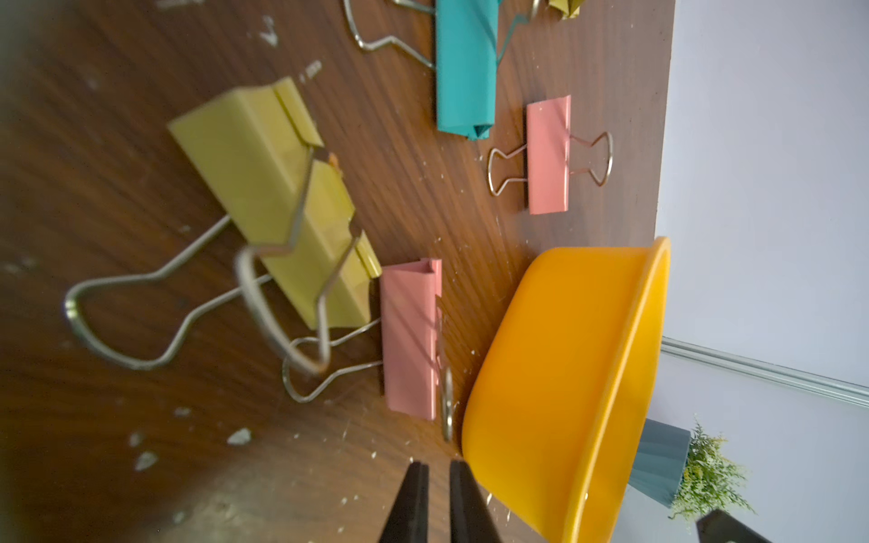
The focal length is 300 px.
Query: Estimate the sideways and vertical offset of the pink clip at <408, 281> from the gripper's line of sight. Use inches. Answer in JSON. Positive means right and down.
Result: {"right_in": -0.3, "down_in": -1.8}
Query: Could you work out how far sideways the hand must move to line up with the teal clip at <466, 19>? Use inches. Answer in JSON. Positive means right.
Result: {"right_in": 0.4}
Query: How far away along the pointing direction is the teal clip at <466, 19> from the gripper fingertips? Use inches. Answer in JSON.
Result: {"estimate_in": 2.5}
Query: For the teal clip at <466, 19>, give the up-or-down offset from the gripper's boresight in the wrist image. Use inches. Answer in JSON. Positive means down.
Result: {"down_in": -4.6}
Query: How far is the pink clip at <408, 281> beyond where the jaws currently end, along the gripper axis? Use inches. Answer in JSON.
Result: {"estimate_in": 1.1}
